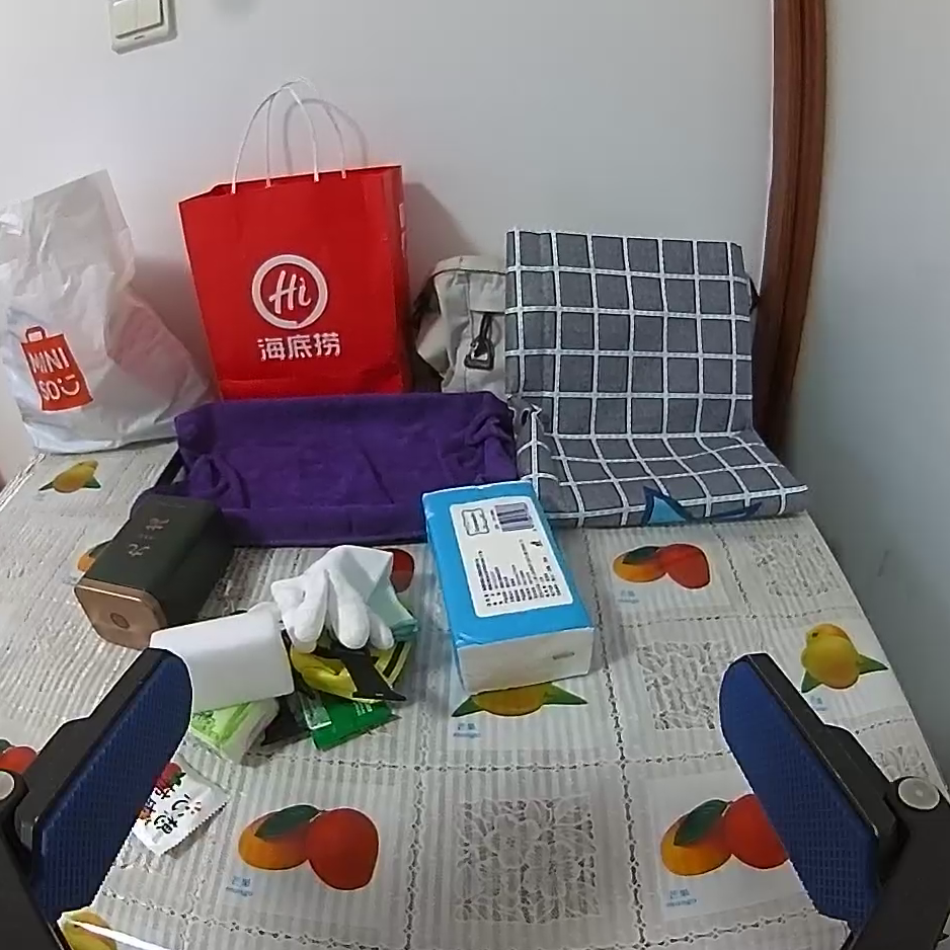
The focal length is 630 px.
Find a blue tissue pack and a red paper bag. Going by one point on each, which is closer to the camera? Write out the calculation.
Blue tissue pack: pixel (520, 621), depth ≈ 38.3 cm
Red paper bag: pixel (300, 273), depth ≈ 62.8 cm
Compare the depths: 38.3 < 62.8
Closer: blue tissue pack
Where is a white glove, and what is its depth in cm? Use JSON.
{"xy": [333, 589], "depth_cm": 39.8}
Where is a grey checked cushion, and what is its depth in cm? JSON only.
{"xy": [626, 333], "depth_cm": 61.2}
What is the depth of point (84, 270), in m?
0.54
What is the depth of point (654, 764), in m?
0.35
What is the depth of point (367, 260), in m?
0.62
